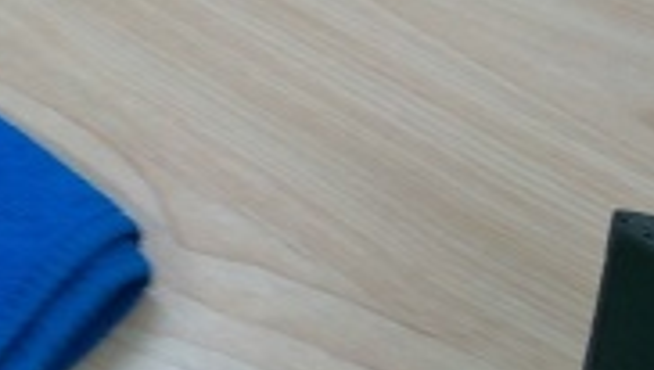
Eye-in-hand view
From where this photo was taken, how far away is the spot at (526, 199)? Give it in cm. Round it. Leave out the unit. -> 20
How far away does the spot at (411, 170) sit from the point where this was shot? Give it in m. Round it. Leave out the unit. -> 0.20
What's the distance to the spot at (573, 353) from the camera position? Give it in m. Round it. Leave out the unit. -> 0.18
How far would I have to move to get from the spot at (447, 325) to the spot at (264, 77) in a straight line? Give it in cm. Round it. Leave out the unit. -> 8
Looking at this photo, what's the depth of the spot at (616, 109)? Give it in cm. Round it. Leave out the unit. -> 22
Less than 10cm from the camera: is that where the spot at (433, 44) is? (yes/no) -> No
